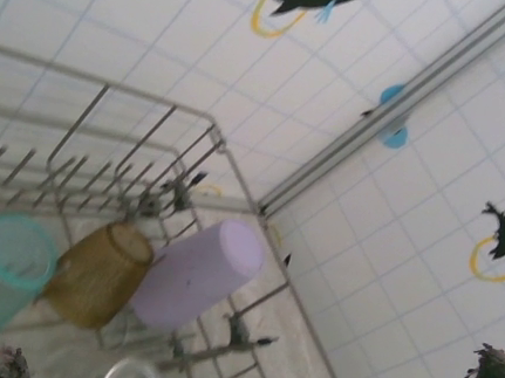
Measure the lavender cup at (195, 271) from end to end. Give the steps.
True size ≈ 14.8 cm
Edge pixels: (136, 313), (254, 231)
Apparent size = √((254 − 136)² + (313 − 231)²) = 144 px
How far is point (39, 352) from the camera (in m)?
0.415
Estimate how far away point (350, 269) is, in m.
0.819
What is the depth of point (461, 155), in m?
0.718
